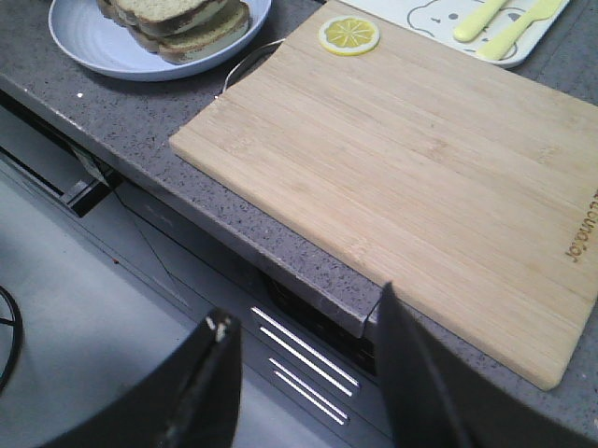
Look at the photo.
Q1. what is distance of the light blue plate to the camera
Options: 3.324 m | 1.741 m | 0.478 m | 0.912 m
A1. 0.478 m

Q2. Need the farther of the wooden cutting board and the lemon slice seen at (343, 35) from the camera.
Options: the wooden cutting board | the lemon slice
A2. the lemon slice

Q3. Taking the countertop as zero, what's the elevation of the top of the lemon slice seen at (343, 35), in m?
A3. 0.021 m

